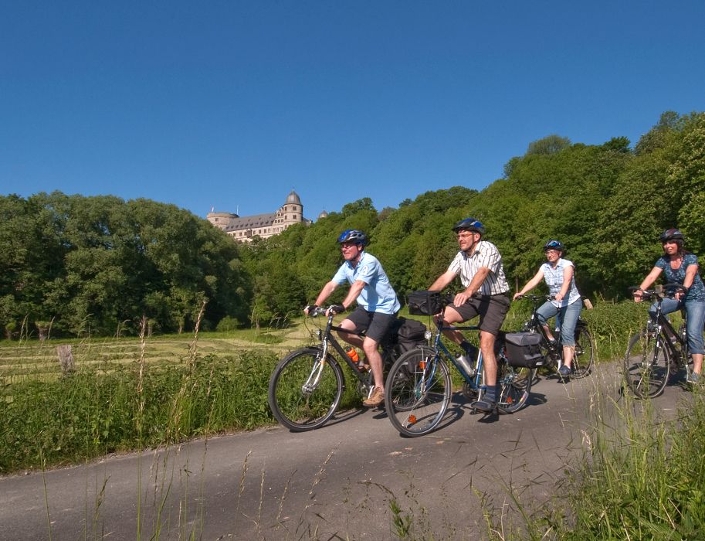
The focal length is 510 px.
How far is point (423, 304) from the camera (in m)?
5.234
